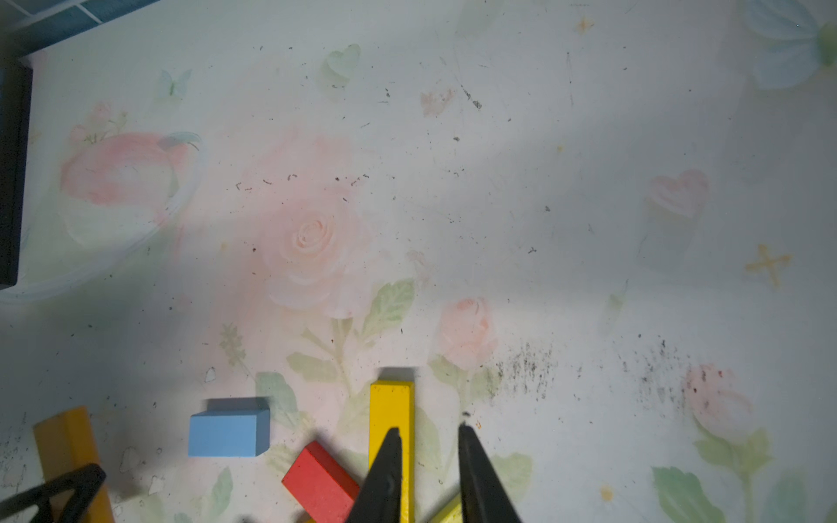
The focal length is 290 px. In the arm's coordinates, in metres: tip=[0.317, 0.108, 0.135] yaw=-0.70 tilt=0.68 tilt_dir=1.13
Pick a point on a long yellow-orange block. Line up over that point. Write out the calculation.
Long yellow-orange block: pixel (71, 456)
Going straight down, the gripper lands at: (456, 377)
Offset right in the picture ≈ -0.256 m
Offset up in the picture ≈ -0.048 m
Picture right, in the arm's axes = (cos(yaw), sin(yaw)) = (cos(-0.70), sin(-0.70)) = (0.765, -0.644)
Picture up, in the arm's axes = (-sin(yaw), cos(yaw)) = (0.644, 0.765)
Move = offset right * picture right + offset up * picture up = -0.256 * (0.765, -0.644) + (-0.048) * (0.644, 0.765) = (-0.227, 0.128) m
New position = tip + move = (0.317, 0.108) + (-0.227, 0.128) = (0.090, 0.236) m
Distance to move = sqrt((-0.227)^2 + 0.128^2) = 0.261 m
Lined up already (within 0.02 m)? 0.261 >= 0.02, so no
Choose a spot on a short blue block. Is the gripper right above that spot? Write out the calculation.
Short blue block: pixel (225, 433)
Going straight down, the gripper lands at: (456, 377)
Offset right in the picture ≈ -0.177 m
Offset up in the picture ≈ -0.042 m
Picture right, in the arm's axes = (cos(yaw), sin(yaw)) = (cos(-0.70), sin(-0.70)) = (0.765, -0.644)
Picture up, in the arm's axes = (-sin(yaw), cos(yaw)) = (0.644, 0.765)
Move = offset right * picture right + offset up * picture up = -0.177 * (0.765, -0.644) + (-0.042) * (0.644, 0.765) = (-0.162, 0.082) m
New position = tip + move = (0.317, 0.108) + (-0.162, 0.082) = (0.155, 0.190) m
Distance to move = sqrt((-0.162)^2 + 0.082^2) = 0.182 m
Lined up (within 0.02 m)? 0.182 >= 0.02, so no
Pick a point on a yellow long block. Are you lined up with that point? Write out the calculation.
Yellow long block: pixel (393, 395)
Going straight down, the gripper lands at: (456, 377)
Offset right in the picture ≈ -0.043 m
Offset up in the picture ≈ -0.010 m
Picture right, in the arm's axes = (cos(yaw), sin(yaw)) = (cos(-0.70), sin(-0.70)) = (0.765, -0.644)
Picture up, in the arm's axes = (-sin(yaw), cos(yaw)) = (0.644, 0.765)
Move = offset right * picture right + offset up * picture up = -0.043 * (0.765, -0.644) + (-0.010) * (0.644, 0.765) = (-0.039, 0.020) m
New position = tip + move = (0.317, 0.108) + (-0.039, 0.020) = (0.278, 0.128) m
Distance to move = sqrt((-0.039)^2 + 0.020^2) = 0.044 m
Lined up (within 0.02 m)? 0.044 >= 0.02, so no
